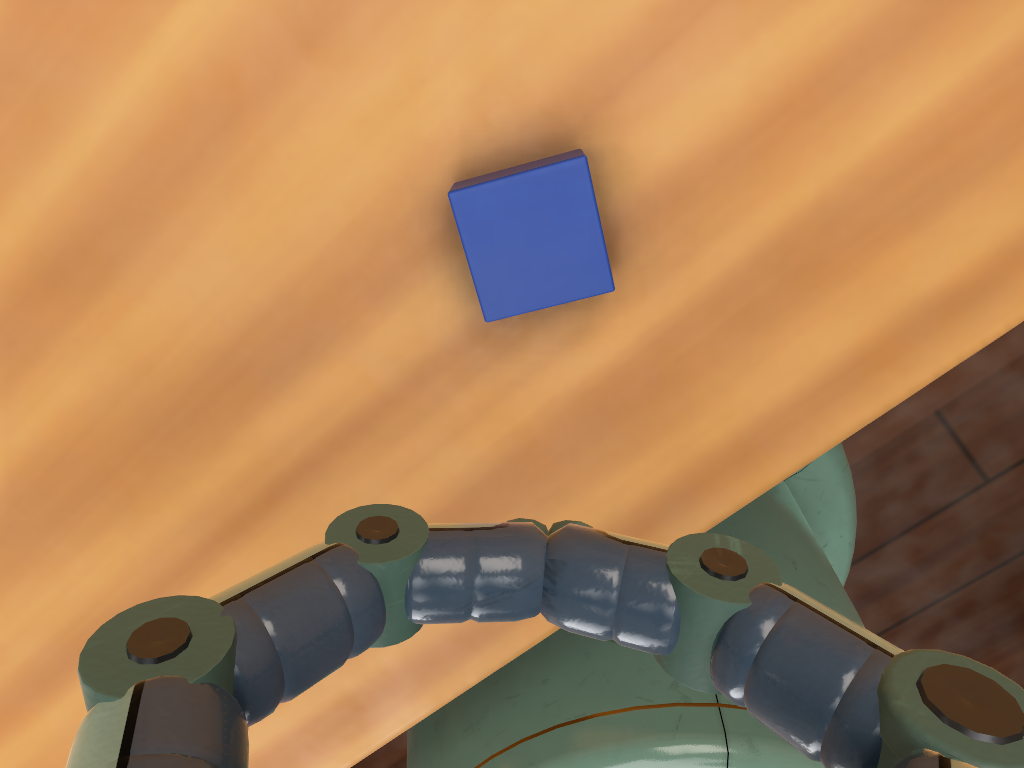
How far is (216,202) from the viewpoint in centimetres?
24.4

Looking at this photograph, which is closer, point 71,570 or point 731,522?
point 71,570

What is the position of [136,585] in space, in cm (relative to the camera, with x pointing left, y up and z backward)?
(16.2, -8.7, -31.0)

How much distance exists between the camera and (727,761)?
1.081ft

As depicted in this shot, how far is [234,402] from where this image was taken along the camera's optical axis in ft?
0.90

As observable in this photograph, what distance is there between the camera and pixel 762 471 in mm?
281

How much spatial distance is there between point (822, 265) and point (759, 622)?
0.21m

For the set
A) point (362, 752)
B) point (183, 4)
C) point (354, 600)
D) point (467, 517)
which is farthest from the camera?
point (362, 752)

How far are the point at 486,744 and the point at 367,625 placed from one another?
347mm

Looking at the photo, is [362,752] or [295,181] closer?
[295,181]

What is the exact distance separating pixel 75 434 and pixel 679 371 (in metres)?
0.23

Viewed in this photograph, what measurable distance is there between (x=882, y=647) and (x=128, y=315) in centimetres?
26.6

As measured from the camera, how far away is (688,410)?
27.1 centimetres

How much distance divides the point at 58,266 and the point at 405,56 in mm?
143

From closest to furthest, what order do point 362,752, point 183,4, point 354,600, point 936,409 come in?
point 354,600 → point 183,4 → point 362,752 → point 936,409

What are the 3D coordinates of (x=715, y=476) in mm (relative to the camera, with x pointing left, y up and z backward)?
(-80, -36, -283)

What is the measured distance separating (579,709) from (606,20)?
0.31 m

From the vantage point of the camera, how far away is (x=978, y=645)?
36.56 inches

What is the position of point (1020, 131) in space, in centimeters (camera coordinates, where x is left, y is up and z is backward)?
(-16.2, 8.0, -23.0)

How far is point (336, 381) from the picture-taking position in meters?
0.27

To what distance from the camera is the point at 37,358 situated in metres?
0.27

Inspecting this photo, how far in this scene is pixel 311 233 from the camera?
0.25 m

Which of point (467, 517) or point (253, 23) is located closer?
point (253, 23)
